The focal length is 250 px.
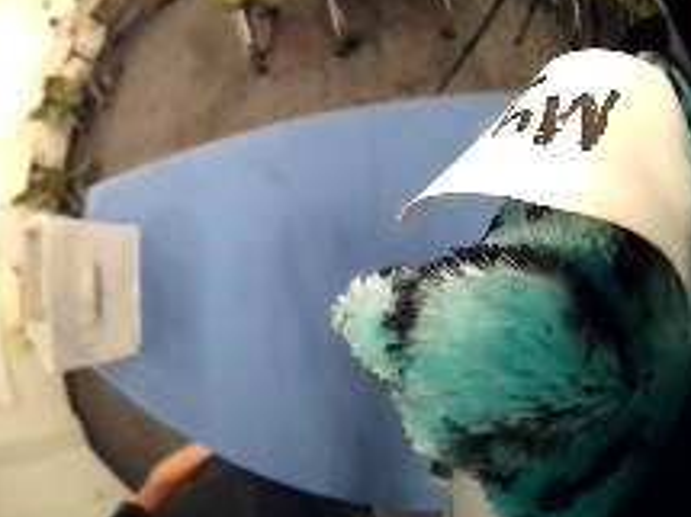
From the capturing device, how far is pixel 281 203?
271mm

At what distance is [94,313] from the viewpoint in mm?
238

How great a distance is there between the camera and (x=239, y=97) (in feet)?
3.554

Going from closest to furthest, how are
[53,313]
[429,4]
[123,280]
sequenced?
[53,313]
[123,280]
[429,4]

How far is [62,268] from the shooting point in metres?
0.189

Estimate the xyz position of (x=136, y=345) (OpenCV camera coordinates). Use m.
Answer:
(-0.317, 0.168, 0.310)

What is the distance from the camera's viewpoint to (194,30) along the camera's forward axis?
1.164 m

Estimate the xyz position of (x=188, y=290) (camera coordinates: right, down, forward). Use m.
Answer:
(-0.206, 0.054, 0.296)

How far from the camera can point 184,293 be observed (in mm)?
298

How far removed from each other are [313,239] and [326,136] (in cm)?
11.5

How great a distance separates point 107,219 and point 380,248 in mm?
496

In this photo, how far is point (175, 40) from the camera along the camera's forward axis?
3.938ft

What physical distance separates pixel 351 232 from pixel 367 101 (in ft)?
3.149

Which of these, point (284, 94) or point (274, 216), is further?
point (284, 94)

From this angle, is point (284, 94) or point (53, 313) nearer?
point (53, 313)

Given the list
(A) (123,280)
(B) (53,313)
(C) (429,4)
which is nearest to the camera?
(B) (53,313)

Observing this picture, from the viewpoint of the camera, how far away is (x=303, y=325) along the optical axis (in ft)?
0.885

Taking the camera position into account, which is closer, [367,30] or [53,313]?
[53,313]

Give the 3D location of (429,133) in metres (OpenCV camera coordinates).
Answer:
(0.092, -0.118, 0.239)

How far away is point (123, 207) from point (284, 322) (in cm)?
36.7

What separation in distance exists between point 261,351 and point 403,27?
141.0 centimetres

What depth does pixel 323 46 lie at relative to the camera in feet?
3.265

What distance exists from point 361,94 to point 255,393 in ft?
3.693
